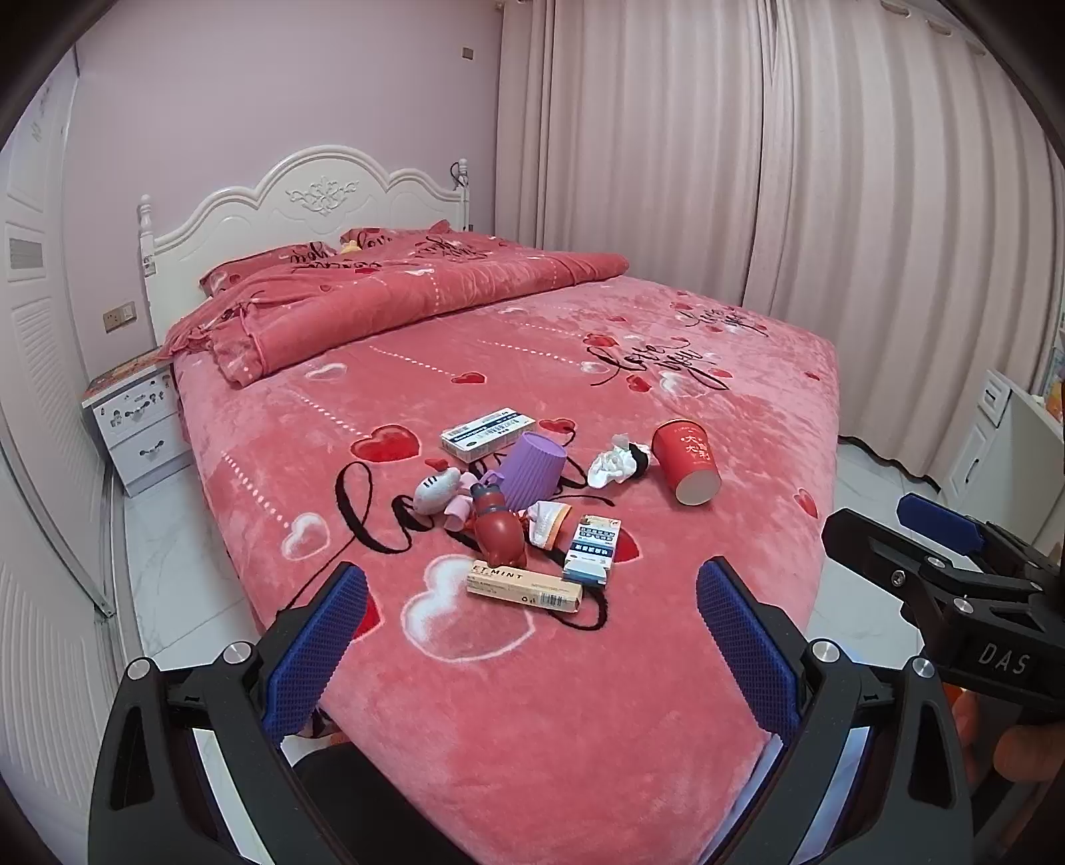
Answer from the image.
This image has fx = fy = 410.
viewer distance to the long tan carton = 302 millimetres
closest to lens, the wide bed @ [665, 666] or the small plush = The wide bed
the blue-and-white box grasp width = 37 millimetres
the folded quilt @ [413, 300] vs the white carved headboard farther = The white carved headboard
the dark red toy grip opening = 42 millimetres
